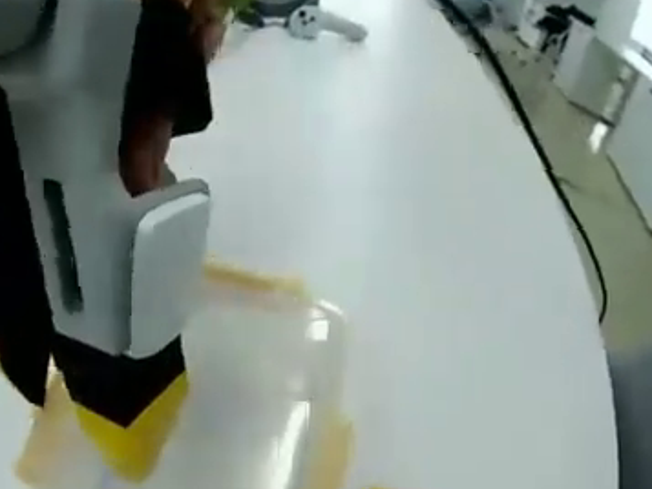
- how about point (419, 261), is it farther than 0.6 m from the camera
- No
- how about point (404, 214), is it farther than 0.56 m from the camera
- No
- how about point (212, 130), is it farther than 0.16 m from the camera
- Yes
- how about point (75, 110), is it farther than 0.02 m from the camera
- Yes
